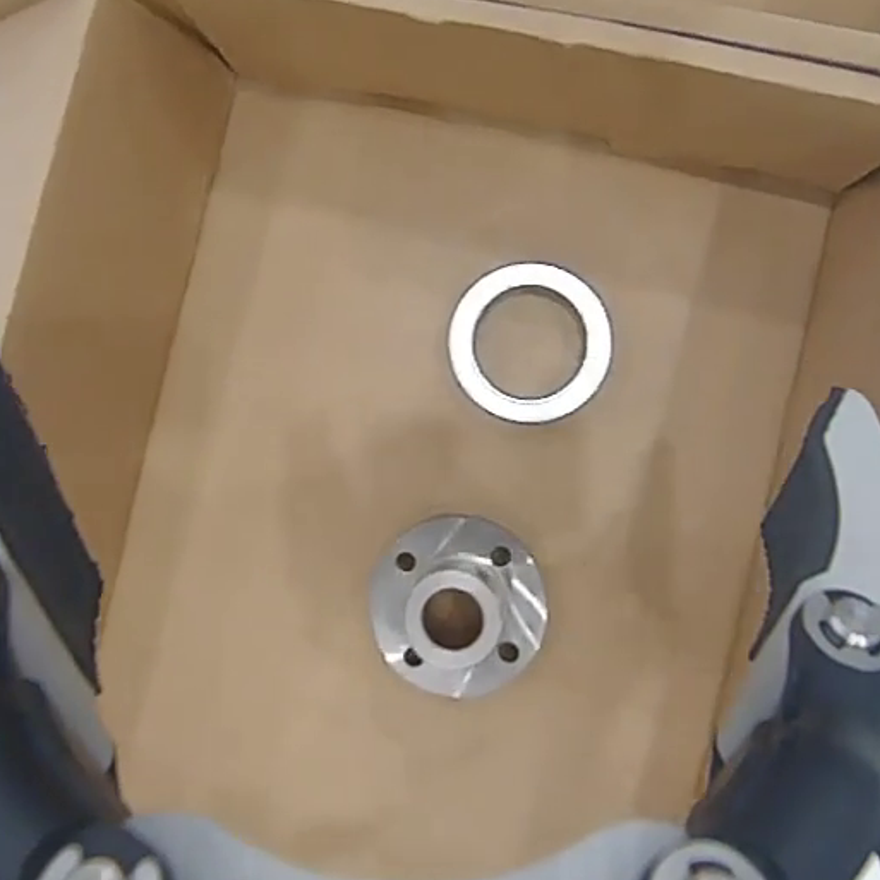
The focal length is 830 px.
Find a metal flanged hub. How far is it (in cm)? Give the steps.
Position in the image: (457, 594)
Edges: (459, 515), (459, 697)
Span in pixels = 697 - 515 = 182 px
Real span ≈ 5.6 cm
Distance = focal length * real span / span in pixels = 830 * 5.6 / 182 = 25.5 cm
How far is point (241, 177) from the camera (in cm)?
28.2
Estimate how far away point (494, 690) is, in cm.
25.5
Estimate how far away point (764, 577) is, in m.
0.241
